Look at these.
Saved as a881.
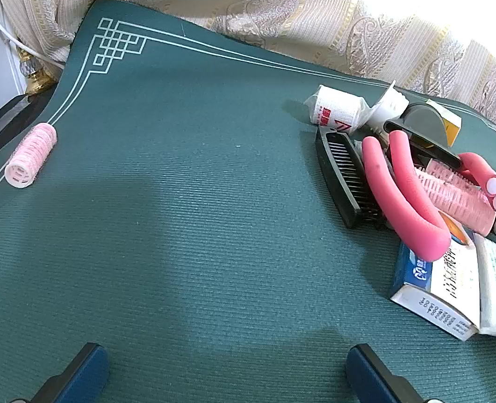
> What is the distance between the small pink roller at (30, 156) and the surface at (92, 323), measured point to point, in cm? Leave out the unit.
15
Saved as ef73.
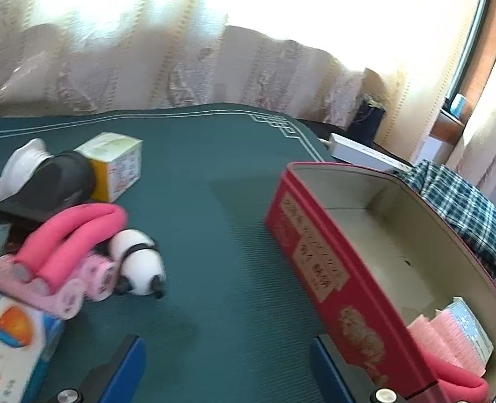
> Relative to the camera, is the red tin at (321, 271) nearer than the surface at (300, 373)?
no
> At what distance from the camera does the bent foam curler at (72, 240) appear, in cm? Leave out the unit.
14
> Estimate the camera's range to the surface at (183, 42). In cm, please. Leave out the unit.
37
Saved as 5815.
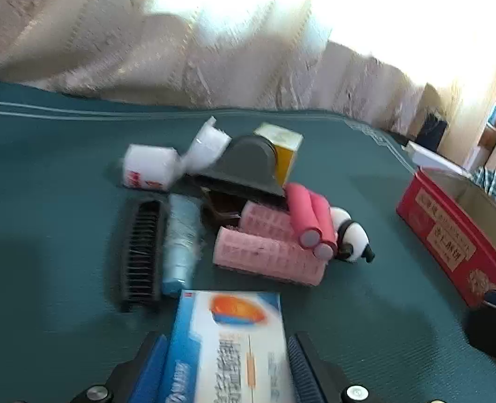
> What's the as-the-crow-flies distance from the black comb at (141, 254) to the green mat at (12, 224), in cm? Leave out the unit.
13
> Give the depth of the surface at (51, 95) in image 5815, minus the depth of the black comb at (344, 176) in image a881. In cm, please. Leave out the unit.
15
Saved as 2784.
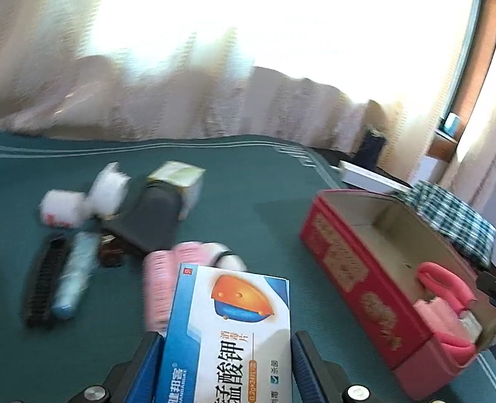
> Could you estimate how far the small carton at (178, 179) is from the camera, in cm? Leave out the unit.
30
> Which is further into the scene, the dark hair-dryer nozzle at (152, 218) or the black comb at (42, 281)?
dark hair-dryer nozzle
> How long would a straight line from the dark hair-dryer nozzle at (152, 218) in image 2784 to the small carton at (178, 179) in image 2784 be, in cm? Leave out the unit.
7
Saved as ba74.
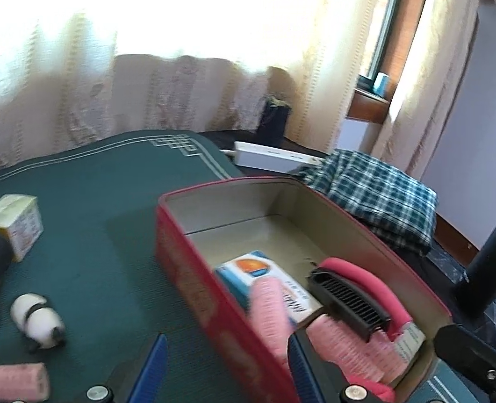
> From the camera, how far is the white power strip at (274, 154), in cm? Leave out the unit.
50
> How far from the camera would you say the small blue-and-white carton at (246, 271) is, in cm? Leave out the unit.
24
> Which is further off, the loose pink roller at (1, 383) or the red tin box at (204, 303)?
red tin box
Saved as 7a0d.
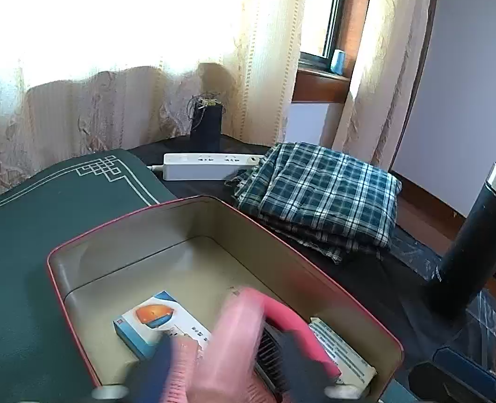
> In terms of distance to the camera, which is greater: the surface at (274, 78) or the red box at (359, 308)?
surface at (274, 78)
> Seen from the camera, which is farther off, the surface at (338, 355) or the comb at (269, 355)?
surface at (338, 355)
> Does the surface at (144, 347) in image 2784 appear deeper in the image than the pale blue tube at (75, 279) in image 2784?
no
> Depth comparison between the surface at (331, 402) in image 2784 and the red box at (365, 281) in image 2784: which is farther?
red box at (365, 281) in image 2784
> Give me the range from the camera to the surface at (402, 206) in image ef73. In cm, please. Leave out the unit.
32
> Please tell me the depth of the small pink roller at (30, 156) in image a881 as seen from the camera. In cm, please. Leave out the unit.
18
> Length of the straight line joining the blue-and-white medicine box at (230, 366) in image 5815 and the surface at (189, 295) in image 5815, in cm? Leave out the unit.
5
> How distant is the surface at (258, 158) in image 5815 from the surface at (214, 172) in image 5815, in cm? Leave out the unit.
4
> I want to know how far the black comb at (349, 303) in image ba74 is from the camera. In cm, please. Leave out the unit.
21
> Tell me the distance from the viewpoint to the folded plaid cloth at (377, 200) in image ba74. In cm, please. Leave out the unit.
39
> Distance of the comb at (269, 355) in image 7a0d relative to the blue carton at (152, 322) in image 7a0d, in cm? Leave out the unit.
10
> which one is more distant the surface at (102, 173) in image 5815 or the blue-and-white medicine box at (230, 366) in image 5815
surface at (102, 173) in image 5815
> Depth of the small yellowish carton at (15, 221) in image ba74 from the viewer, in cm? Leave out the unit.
20
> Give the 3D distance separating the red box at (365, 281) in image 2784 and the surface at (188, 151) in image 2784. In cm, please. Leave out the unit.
35
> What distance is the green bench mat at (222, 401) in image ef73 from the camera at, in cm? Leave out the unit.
13
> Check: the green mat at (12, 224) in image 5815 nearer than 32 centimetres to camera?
yes
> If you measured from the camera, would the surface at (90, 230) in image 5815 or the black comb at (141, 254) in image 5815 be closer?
black comb at (141, 254) in image 5815
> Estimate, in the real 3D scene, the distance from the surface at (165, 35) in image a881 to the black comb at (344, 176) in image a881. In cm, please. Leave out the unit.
34
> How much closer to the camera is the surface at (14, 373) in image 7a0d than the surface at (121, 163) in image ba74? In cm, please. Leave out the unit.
25
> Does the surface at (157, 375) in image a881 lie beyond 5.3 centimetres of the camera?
yes
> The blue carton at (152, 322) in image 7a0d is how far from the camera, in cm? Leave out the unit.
20
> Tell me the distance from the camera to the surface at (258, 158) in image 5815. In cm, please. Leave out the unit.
23
